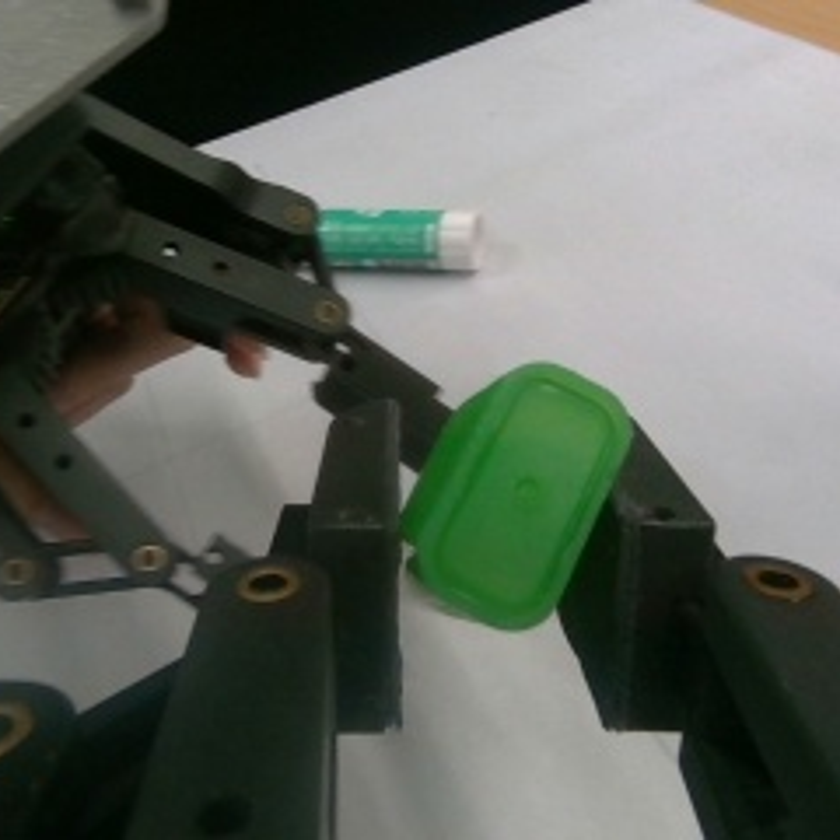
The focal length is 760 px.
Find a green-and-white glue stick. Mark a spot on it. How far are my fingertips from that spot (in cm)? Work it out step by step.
Where the fingertips would meet: at (468, 463), depth ≈ 11.2 cm
Green-and-white glue stick: at (400, 239), depth ≈ 31.8 cm
Ahead = object depth - fingertip depth = 31.8 - 11.2 = 20.6 cm
Right of the fingertips ≈ -1.2 cm
Down from the fingertips ≈ -8.1 cm
Distance = √(ahead² + right² + down²) = √(20.6² + (-1.2)² + (-8.1)²) = 22.2 cm
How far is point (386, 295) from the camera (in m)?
0.326
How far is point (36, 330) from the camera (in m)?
0.148
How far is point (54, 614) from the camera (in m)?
0.244
